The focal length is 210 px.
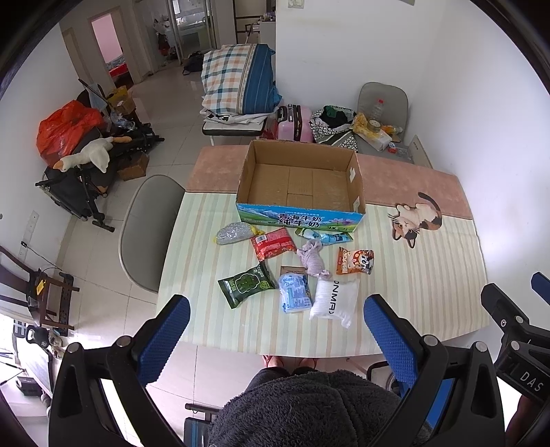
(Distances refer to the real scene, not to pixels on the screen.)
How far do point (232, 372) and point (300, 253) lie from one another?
934mm

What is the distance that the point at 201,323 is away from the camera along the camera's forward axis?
49.2 cm

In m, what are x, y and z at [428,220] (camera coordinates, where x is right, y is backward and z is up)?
(0.553, -0.625, 0.046)

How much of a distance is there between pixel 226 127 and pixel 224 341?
1.24 metres

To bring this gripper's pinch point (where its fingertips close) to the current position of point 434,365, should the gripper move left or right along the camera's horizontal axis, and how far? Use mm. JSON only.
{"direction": "right", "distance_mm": 60}

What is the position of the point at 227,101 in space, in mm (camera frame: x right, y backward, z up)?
(-316, -1137, 844)

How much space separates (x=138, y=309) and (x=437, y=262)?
164.1 centimetres

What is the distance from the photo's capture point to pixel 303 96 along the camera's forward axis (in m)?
1.22

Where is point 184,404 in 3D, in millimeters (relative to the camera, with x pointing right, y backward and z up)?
(-565, -883, -1049)

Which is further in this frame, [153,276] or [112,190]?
[112,190]

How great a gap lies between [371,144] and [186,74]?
3.37 metres

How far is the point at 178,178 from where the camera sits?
160.4 cm

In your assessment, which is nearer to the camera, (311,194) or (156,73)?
(311,194)

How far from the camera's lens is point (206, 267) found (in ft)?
1.83

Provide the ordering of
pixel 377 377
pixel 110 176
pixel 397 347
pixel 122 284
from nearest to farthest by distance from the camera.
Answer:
pixel 397 347
pixel 377 377
pixel 122 284
pixel 110 176

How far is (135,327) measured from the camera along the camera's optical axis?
108.4 centimetres

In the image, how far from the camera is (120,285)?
3.929 feet

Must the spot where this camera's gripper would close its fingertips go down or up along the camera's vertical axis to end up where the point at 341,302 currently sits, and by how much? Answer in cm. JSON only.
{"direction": "down", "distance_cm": 12.9}

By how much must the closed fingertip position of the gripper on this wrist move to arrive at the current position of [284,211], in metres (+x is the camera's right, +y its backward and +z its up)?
(0.021, -0.386, 0.089)

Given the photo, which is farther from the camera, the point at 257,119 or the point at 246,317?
the point at 257,119

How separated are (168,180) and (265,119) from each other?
90.9 cm

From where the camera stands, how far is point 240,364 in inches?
40.55

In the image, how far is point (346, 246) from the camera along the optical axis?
1.917 feet

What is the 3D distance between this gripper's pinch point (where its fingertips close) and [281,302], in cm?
41.2

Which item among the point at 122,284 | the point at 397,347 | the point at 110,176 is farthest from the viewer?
the point at 110,176

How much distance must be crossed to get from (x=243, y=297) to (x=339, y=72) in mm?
1368

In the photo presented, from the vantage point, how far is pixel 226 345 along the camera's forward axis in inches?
18.48
